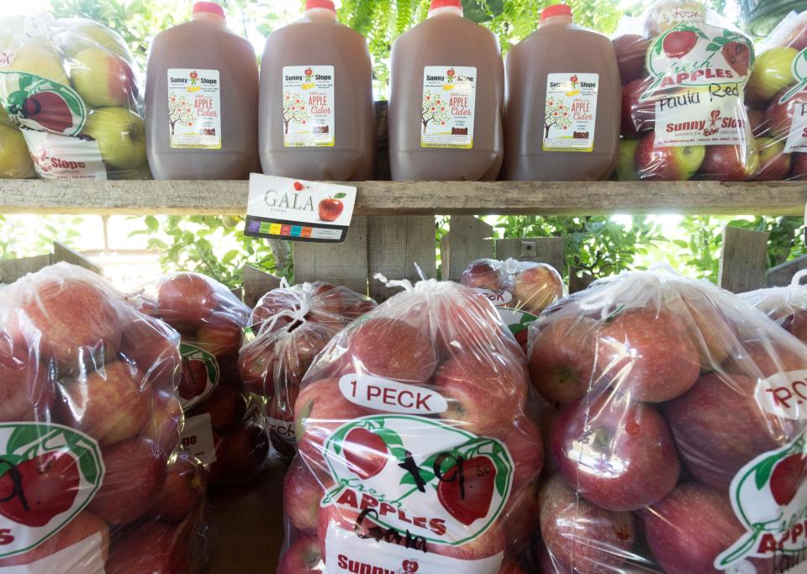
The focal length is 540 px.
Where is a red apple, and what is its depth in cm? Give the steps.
Pixel: (719, 429)
Opposite edges: (663, 407), (776, 447)
Span in pixels = √((776 − 663)² + (447 − 407)²) = 120 px
Physical span ≈ 9.5 cm
Depth = focal length × physical span ÷ span in pixels = 540 × 9.5 ÷ 120 = 42.8 cm
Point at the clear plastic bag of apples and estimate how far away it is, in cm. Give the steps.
Pixel: (211, 374)
Opposite edges: (181, 271), (243, 481)
Span in pixels = √((243 − 181)² + (481 − 271)²) = 219 px
Physical span ≈ 27.0 cm
Depth = focal length × physical span ÷ span in pixels = 540 × 27.0 ÷ 219 = 66.6 cm
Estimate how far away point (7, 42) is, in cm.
49.7
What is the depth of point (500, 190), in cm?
51.1
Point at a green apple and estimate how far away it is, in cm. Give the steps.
Pixel: (102, 78)
Opposite edges: (74, 58), (129, 97)
Span in pixels = √((129 − 74)² + (97 − 58)²) = 67 px
Physical span ≈ 6.5 cm
Depth = focal length × physical span ÷ span in pixels = 540 × 6.5 ÷ 67 = 52.4 cm
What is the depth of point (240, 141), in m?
0.533
